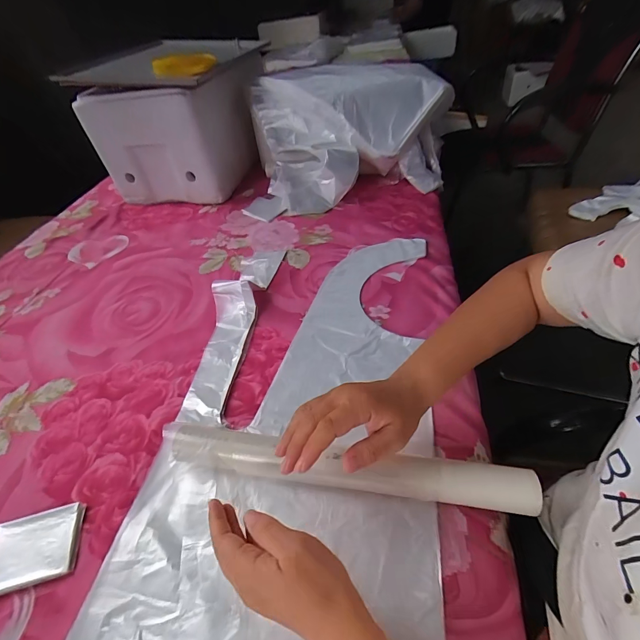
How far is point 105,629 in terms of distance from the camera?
0.926 feet

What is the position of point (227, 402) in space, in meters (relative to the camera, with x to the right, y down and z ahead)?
(-0.118, 0.106, 0.436)

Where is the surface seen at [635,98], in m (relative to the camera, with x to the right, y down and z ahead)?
(1.023, -0.717, 1.149)

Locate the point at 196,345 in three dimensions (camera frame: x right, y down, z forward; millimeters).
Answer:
(-186, 39, 512)

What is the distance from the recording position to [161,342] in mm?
515

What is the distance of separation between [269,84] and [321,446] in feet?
2.71

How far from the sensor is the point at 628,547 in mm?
199

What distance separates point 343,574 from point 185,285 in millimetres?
522

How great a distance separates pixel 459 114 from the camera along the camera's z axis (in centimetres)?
178.3

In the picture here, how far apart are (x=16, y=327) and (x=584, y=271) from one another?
2.577 ft

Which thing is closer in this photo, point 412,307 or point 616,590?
point 616,590

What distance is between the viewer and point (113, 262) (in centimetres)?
67.2

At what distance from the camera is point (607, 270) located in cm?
27.8

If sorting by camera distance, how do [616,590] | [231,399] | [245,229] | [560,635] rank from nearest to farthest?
[616,590] < [560,635] < [231,399] < [245,229]

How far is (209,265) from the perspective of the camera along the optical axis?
647mm

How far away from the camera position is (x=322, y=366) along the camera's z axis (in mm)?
456

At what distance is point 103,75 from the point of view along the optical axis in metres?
0.77

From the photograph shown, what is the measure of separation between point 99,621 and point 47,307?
1.680ft

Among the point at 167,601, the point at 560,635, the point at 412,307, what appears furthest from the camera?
the point at 412,307

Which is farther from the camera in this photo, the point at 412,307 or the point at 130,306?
the point at 130,306

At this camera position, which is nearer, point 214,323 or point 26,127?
point 214,323

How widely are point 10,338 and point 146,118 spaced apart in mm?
474

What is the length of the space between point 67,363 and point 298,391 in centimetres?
35.9
